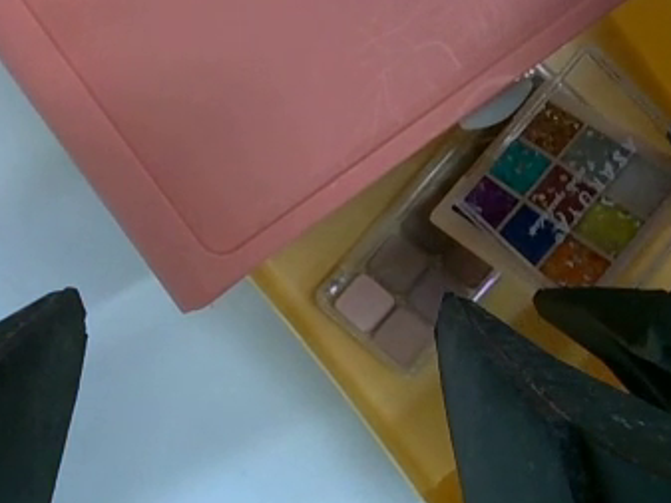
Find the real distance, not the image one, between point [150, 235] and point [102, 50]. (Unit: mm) approximately 43 millimetres
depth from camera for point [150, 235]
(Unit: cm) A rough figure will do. approximately 18 centimetres
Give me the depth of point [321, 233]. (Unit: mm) approximately 322 millimetres
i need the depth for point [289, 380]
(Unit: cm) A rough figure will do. approximately 33 centimetres
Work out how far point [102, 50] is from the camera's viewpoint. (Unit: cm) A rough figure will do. approximately 17 centimetres
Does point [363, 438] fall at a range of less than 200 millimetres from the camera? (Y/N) N
